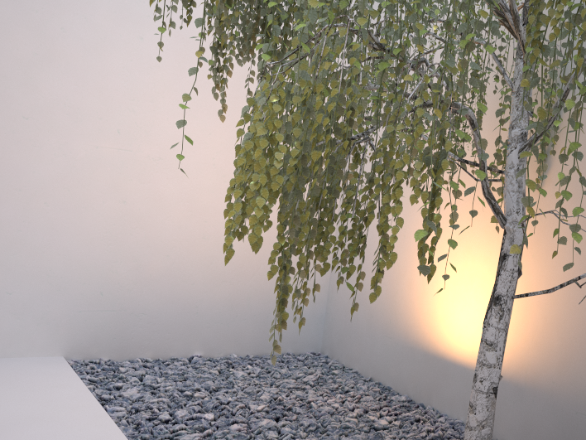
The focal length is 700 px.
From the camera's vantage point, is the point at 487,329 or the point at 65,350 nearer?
the point at 487,329

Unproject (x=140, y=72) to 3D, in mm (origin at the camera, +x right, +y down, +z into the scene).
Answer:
(-788, -779, 4264)

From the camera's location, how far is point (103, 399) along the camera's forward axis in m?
3.56

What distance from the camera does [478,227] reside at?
341 cm

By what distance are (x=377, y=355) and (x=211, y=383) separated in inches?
36.5

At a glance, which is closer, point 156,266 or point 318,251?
point 318,251

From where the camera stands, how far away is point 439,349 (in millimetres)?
3602

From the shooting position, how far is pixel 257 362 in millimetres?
4425

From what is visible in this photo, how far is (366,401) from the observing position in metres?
3.71

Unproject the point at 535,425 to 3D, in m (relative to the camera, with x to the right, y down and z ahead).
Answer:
(1.04, 0.91, 2.89)

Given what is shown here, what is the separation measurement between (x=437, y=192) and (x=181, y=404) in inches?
91.6

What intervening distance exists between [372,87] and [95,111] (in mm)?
2372

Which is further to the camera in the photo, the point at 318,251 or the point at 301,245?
the point at 318,251

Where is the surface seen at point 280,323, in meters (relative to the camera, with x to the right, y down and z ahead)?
(-0.03, 0.24, 1.72)

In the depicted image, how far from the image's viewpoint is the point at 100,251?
425 cm

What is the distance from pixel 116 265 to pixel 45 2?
135cm

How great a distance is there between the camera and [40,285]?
164 inches

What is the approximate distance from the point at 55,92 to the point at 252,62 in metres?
1.85

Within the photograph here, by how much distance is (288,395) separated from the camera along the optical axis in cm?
378

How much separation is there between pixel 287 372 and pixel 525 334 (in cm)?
163

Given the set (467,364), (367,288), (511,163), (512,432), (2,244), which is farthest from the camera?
(367,288)

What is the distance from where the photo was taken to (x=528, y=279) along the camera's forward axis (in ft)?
9.96

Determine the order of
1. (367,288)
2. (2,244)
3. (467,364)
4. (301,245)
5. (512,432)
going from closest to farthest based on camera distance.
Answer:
1. (301,245)
2. (512,432)
3. (467,364)
4. (2,244)
5. (367,288)
